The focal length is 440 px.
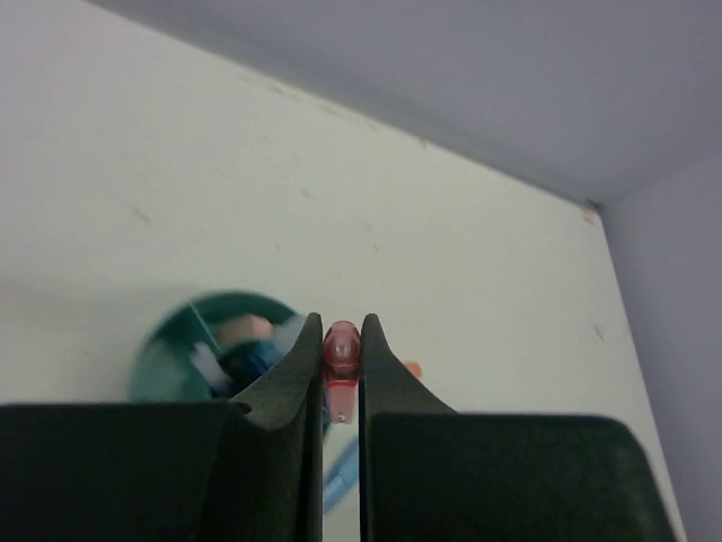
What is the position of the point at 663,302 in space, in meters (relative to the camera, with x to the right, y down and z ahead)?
(0.531, 0.050, 0.781)

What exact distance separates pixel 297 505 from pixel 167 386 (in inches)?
11.19

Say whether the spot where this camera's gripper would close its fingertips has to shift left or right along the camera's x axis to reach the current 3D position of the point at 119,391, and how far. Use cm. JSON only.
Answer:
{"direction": "left", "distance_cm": 19.5}

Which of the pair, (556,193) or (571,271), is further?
(556,193)

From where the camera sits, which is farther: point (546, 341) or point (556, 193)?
point (556, 193)

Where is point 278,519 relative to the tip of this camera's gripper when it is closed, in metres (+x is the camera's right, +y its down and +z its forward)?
(-0.006, 0.013, -0.081)

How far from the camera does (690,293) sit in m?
0.749

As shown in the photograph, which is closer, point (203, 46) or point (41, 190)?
point (41, 190)

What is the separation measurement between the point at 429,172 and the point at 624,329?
1.493ft

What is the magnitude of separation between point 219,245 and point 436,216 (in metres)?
0.313

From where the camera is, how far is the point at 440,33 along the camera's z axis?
0.554 meters

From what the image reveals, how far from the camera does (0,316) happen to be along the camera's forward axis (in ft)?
1.096

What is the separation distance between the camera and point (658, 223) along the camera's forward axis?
0.821 meters

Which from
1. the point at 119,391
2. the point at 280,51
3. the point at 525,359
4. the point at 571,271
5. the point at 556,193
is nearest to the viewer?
the point at 119,391

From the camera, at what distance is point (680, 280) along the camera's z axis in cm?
76.7

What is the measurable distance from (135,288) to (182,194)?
0.110m

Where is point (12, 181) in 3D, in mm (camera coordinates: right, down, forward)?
(-304, -80, 372)

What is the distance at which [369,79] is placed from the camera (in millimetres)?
618

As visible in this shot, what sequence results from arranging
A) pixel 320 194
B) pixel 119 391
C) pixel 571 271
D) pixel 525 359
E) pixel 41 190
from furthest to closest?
pixel 571 271
pixel 525 359
pixel 320 194
pixel 41 190
pixel 119 391

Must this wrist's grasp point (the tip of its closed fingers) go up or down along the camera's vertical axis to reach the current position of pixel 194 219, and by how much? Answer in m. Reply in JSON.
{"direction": "up", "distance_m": 0.080}

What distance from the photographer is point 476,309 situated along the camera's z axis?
601 millimetres

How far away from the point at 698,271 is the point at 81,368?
2.939 ft

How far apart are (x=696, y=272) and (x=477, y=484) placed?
35.77 inches

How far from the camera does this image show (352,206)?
55.7cm

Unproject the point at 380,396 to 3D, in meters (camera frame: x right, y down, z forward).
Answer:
(0.002, 0.023, 0.083)

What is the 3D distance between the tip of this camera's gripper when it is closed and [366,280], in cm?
37.7

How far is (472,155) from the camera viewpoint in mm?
741
